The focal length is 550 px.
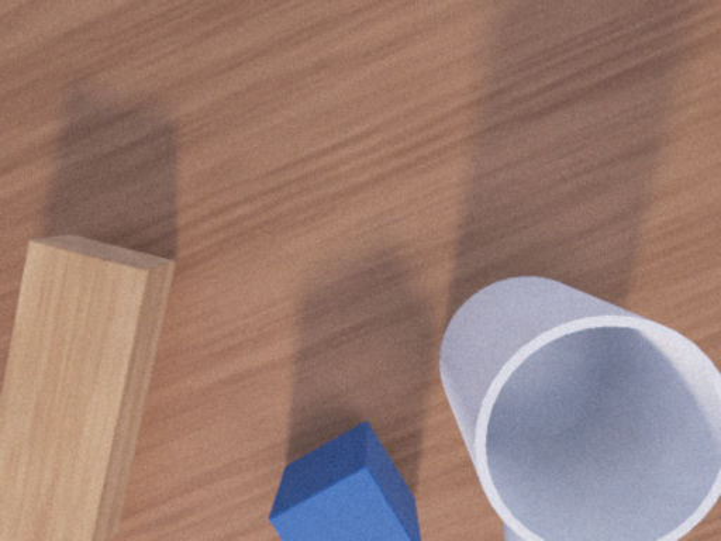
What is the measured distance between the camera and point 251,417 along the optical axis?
0.804 ft

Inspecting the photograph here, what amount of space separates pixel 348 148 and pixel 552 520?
157mm

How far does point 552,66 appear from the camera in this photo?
0.736ft

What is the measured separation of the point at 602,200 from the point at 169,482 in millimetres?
228

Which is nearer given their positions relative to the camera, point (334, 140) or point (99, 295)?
point (99, 295)

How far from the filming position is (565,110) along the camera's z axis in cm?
22.6

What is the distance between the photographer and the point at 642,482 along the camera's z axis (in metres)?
0.184

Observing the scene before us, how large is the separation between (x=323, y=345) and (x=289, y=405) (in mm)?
31

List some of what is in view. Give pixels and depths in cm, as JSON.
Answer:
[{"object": "mug", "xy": [582, 414], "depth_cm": 23.8}, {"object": "block", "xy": [345, 493], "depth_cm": 20.3}]

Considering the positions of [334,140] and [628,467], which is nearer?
[628,467]

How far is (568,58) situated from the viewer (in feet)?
0.734

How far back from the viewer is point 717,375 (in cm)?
15.5

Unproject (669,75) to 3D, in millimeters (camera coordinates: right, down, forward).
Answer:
(127, -80, 224)

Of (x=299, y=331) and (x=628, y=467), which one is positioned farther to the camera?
(x=299, y=331)

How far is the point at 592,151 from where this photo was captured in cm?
22.8

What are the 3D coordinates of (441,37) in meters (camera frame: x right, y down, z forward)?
(0.033, -0.095, 0.224)

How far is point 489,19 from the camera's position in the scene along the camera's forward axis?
0.223 m

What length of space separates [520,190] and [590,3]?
7.9 centimetres
